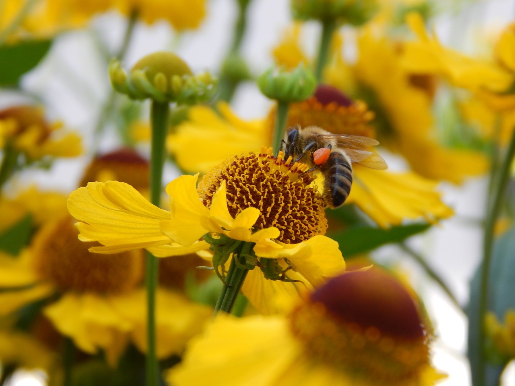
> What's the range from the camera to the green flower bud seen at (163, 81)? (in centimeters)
about 12.5 cm
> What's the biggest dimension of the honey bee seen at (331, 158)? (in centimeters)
about 1.4 cm
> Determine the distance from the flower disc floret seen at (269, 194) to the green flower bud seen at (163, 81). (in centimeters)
about 2.1 cm
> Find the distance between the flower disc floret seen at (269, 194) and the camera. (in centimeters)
about 11.6 cm
